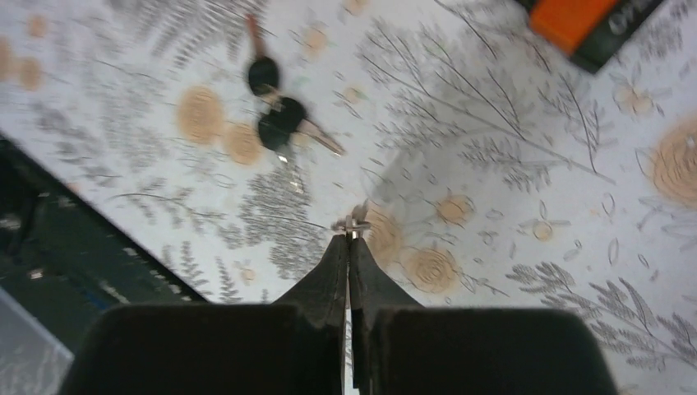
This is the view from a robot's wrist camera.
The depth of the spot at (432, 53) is 19.9 cm.
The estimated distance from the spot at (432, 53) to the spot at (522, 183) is 8.8 cm.
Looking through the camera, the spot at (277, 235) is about 23.9 cm away.
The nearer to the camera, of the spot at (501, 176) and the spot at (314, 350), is the spot at (314, 350).
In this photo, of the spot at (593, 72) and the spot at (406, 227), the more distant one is the spot at (406, 227).
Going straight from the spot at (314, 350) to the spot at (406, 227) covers 17.2 cm.
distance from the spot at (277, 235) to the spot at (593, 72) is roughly 19.9 cm
